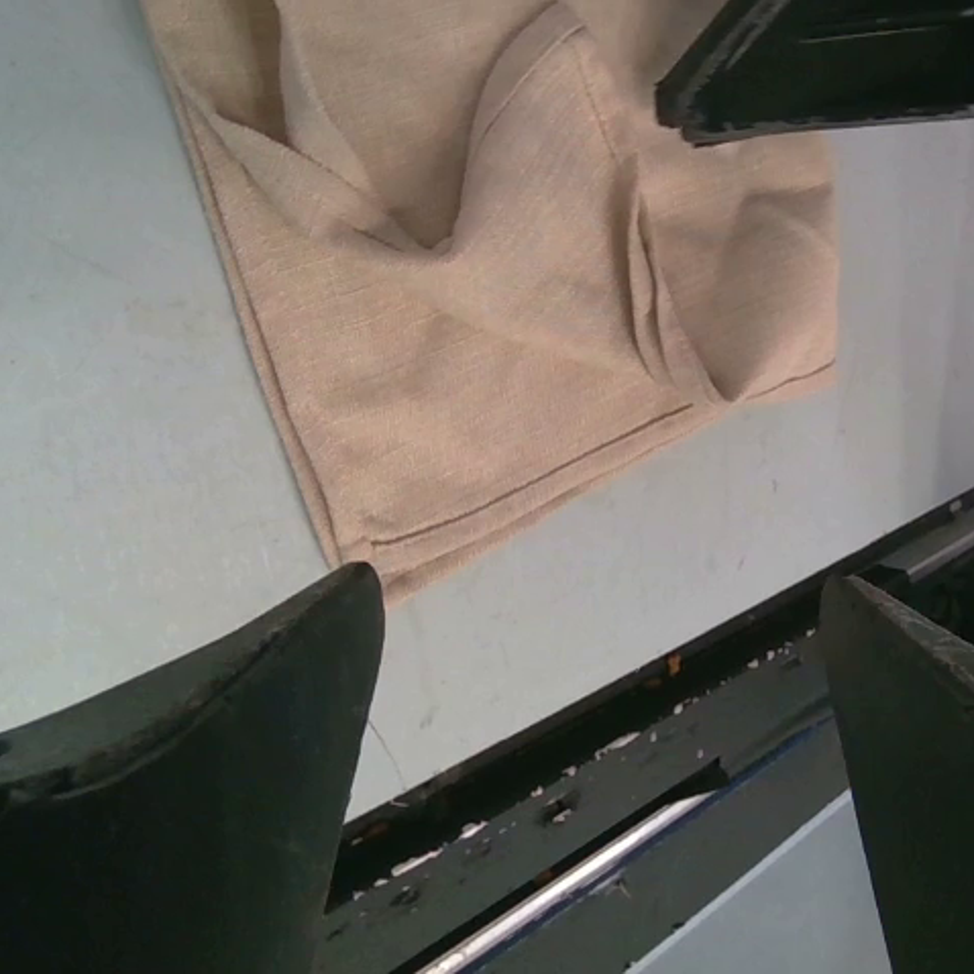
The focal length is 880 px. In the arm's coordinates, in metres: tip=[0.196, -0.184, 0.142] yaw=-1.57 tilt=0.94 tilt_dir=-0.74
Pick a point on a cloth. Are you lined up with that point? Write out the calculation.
Cloth: at (530, 280)
Going straight down, the gripper lands at: (270, 470)
Error right in the picture ~ 0.090 m
Error up in the picture ~ 0.051 m
Picture right, in the arm's axes = (cos(yaw), sin(yaw)) = (cos(-1.57), sin(-1.57)) = (0.001, -1.000)
Picture up, in the arm's axes = (-sin(yaw), cos(yaw)) = (1.000, 0.001)
Move = error right * picture right + error up * picture up = 0.090 * (0.001, -1.000) + 0.051 * (1.000, 0.001) = (0.051, -0.090) m
New position = tip + move = (0.196, -0.184) + (0.051, -0.090) = (0.247, -0.274) m
Distance to move = sqrt(0.051**2 + (-0.090)**2) = 0.103 m
Lined up (within 0.02 m)? 0.103 >= 0.02, so no
